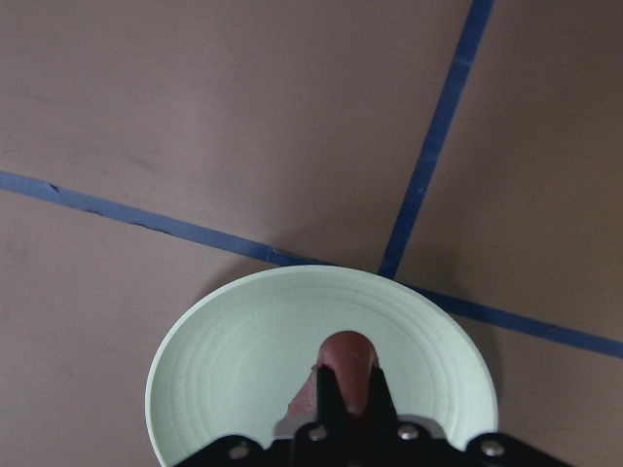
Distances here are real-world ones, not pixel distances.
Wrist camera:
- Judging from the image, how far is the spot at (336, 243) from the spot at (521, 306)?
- 110 mm
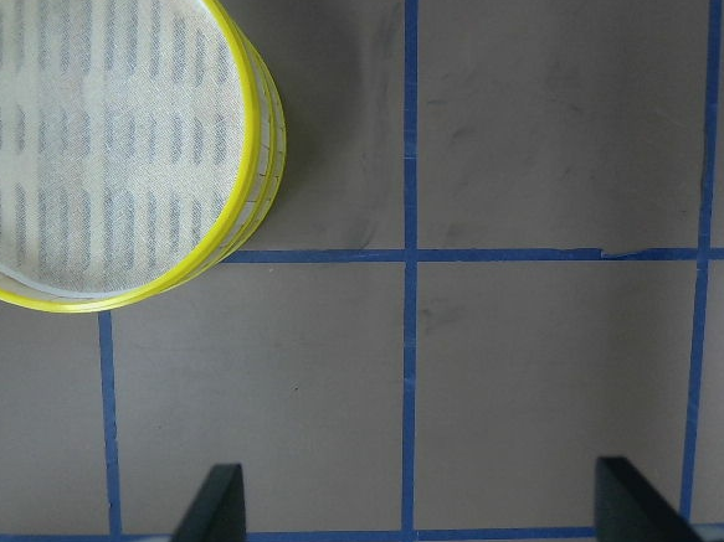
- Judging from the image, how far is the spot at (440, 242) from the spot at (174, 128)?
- 214 mm
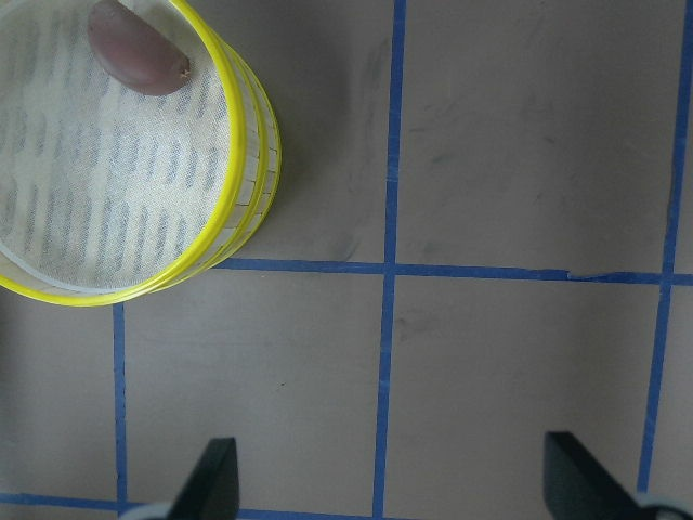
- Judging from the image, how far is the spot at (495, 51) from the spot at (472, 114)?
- 53 mm
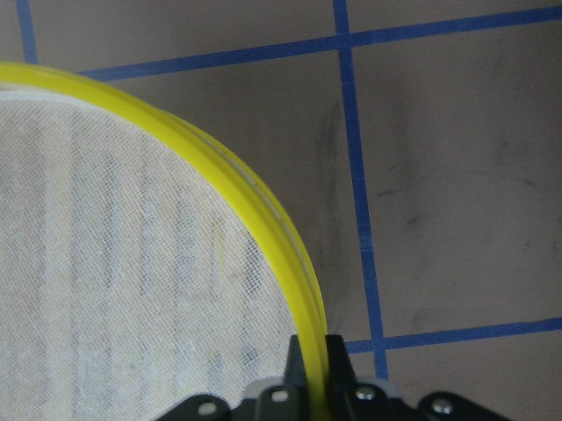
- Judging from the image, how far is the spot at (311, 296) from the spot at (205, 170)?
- 50 mm
